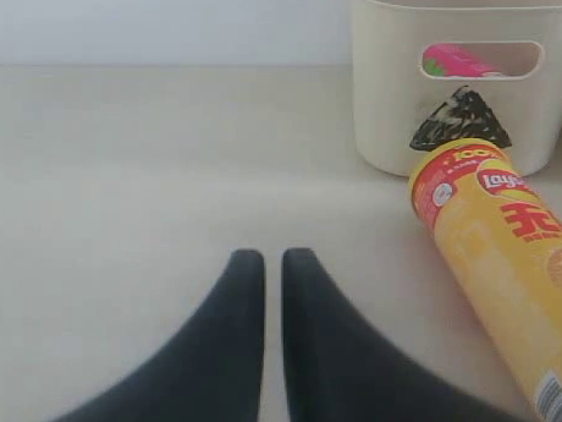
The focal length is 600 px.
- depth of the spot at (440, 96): 16.3 in
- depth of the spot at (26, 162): 20.1 in
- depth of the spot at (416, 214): 17.1 in
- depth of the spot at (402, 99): 16.7 in
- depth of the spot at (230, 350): 3.1 in
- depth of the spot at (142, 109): 23.4 in
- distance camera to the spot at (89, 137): 21.4 in
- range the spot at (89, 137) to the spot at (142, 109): 2.8 in
